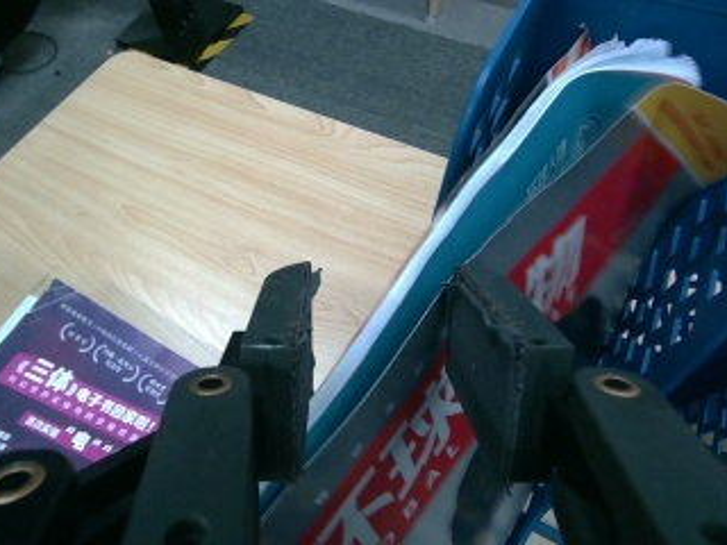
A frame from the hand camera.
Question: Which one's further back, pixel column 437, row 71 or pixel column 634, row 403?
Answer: pixel column 437, row 71

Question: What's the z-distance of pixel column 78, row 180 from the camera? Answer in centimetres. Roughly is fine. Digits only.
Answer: 47

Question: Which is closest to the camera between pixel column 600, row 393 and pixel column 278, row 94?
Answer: pixel column 600, row 393

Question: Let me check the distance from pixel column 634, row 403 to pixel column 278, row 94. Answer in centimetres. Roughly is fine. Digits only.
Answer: 145

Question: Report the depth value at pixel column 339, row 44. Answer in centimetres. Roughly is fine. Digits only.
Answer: 147

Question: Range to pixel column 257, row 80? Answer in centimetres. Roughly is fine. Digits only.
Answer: 142

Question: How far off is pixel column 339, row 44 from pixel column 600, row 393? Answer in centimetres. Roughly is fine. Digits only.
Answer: 158

